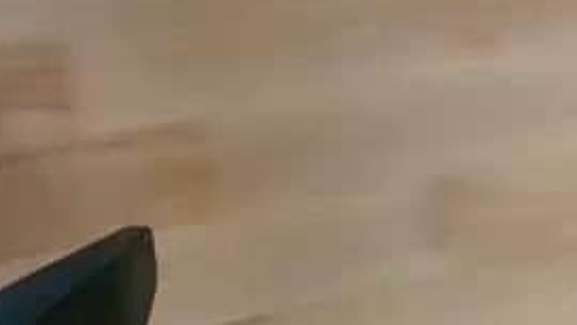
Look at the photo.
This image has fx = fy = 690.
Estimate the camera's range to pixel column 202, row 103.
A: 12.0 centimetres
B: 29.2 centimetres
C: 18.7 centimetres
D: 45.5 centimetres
B
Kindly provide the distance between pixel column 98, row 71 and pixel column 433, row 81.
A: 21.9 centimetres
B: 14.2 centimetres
B
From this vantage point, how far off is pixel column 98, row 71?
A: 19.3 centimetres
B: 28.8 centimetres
B
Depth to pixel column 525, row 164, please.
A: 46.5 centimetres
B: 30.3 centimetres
B
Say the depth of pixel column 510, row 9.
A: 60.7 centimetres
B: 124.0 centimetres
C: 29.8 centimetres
C
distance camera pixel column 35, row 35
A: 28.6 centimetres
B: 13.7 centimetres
A
